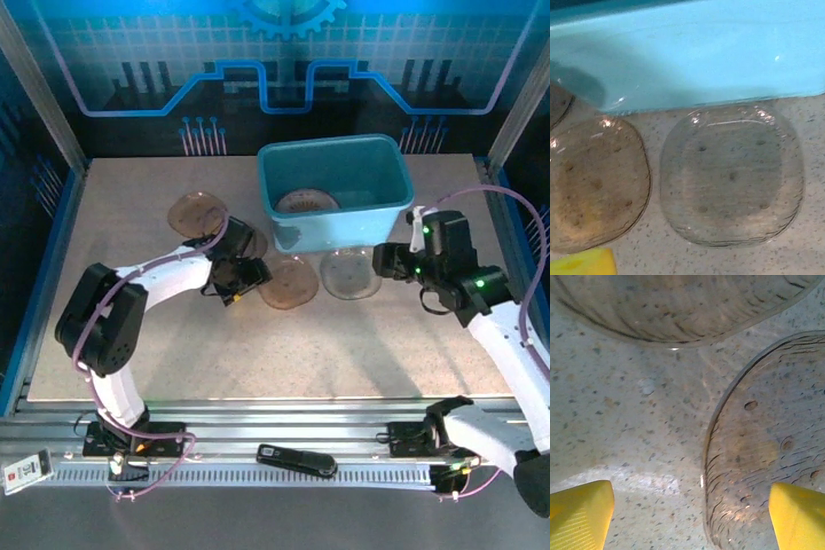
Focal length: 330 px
Distance the end effector must still advance to draw even with the clearer plate at (733,174) in inches? Roughly is fine. Digits only.
9
